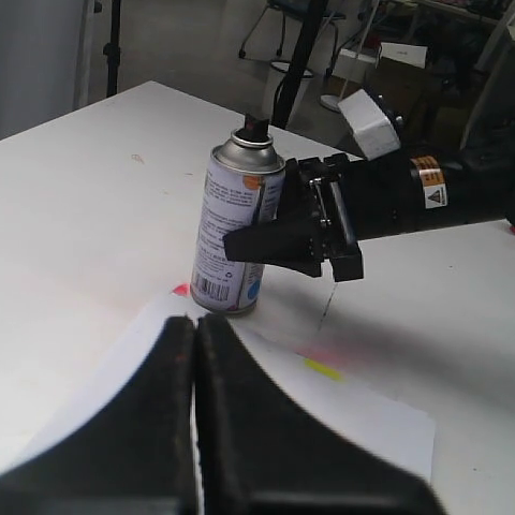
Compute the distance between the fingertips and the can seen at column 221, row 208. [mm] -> The gap is 281 millimetres.
